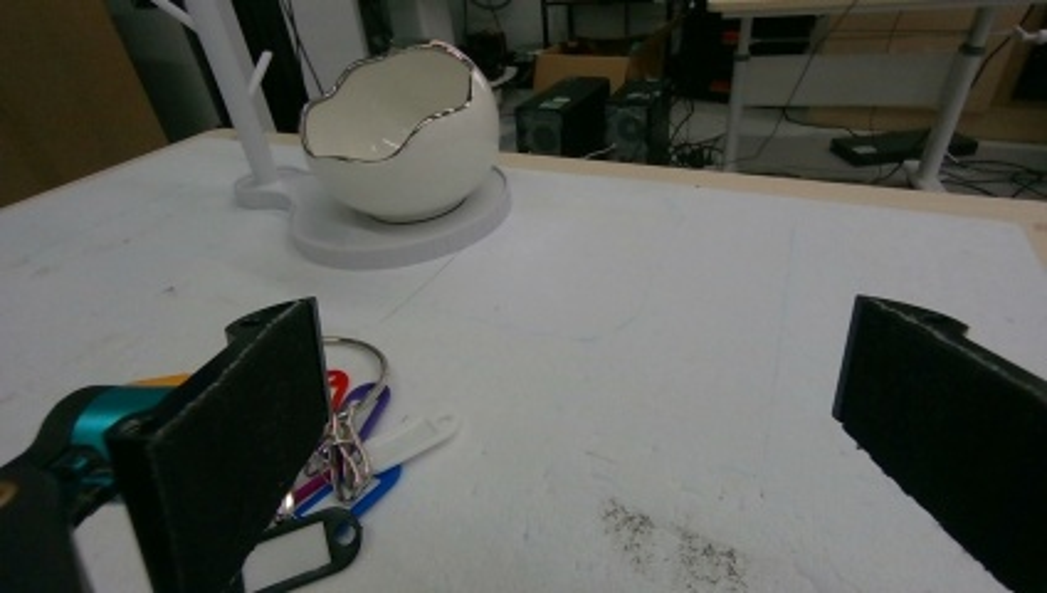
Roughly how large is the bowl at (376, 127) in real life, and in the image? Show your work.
True size ≈ 12.5 cm
Edge pixels: (307, 160), (496, 113)
Size in pixels = √((496 - 307)² + (160 - 113)²) = 195 px
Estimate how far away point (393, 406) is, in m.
0.250
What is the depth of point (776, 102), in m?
1.605
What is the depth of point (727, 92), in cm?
262.5
